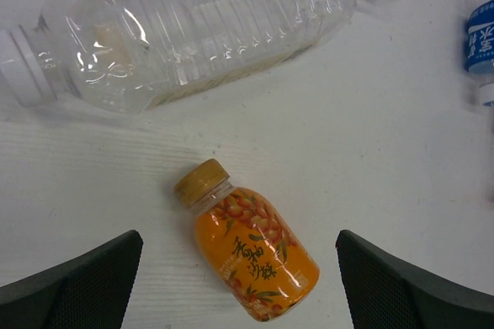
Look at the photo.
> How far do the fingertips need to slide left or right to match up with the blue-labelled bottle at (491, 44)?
11.2 inches right
